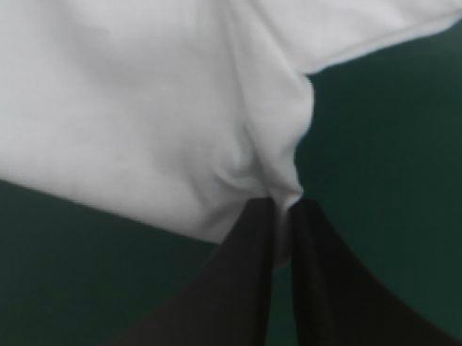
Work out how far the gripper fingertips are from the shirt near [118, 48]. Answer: roughly 6.6 centimeters
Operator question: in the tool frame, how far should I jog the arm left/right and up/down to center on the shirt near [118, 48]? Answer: left 4.4 centimeters; up 4.5 centimeters
